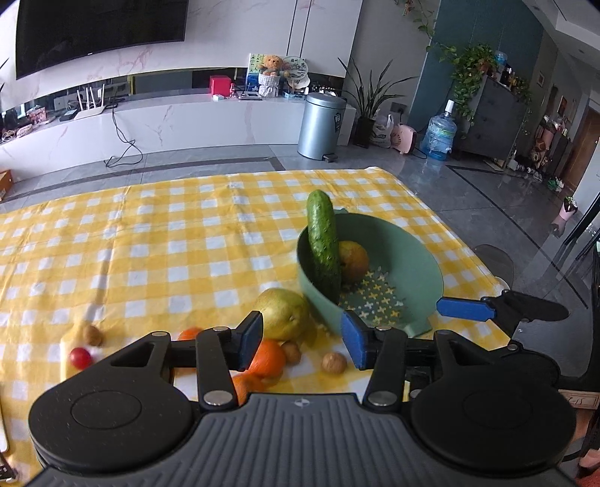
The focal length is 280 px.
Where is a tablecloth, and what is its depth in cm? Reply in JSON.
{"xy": [168, 244], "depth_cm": 40.7}
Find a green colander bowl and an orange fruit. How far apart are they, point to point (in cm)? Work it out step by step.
Green colander bowl: pixel (419, 258), depth ≈ 38.1 cm
Orange fruit: pixel (354, 260), depth ≈ 36.6 cm
Difference across the image ≈ 10.1 cm
Depth difference = 38.1 − 36.6 = 1.5 cm
Straight-line distance = √(difference across the image² + depth difference²) = √(10.1² + 1.5²) = 10.2 cm
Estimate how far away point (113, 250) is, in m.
0.37
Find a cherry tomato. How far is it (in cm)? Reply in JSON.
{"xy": [80, 357], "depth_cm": 22.5}
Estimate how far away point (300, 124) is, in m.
1.73
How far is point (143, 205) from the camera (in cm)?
46.4
